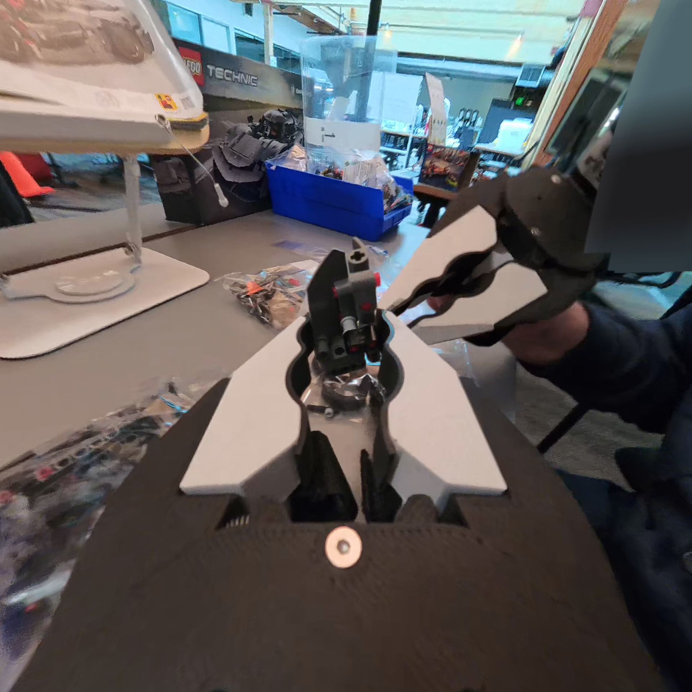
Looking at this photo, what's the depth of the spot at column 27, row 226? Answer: 46.4 centimetres.
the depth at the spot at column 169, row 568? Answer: 4.7 centimetres.
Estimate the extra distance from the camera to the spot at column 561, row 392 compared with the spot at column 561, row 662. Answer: 139.4 centimetres.
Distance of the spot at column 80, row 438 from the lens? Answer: 17.3 centimetres.
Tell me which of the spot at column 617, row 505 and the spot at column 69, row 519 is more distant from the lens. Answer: The spot at column 617, row 505.
